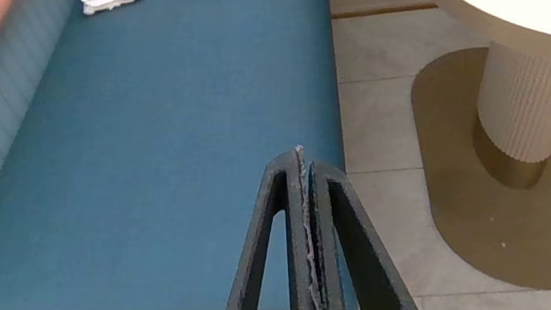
Input: If you measured straight from point (x=489, y=138) to point (x=206, y=213) with a ruler, what would you get (millimetres)? Leave out the unit.
Output: 712
Input: How far is point (x=180, y=42) from where the picture was taken (millimetres)? Leave out the unit.
Output: 966
Input: Find how much deeper point (x=132, y=71) is than point (x=196, y=208) in this image. Answer in millimetres. Leave out the unit.
Output: 229
Input: Find the distance between point (x=206, y=213) and the camera. Answer in millimetres. Leave out the unit.
Output: 695
Input: If I'm looking through this camera, how far away is point (x=293, y=39) (millimetres)? Leave out the unit.
Output: 918
Input: Report the depth value at point (x=397, y=241). Answer in millimetres. Leave out the unit.
Output: 1097
Input: Looking at this photo, what's the depth of point (x=489, y=138) (millimetres)? Leave out the unit.
Output: 1136
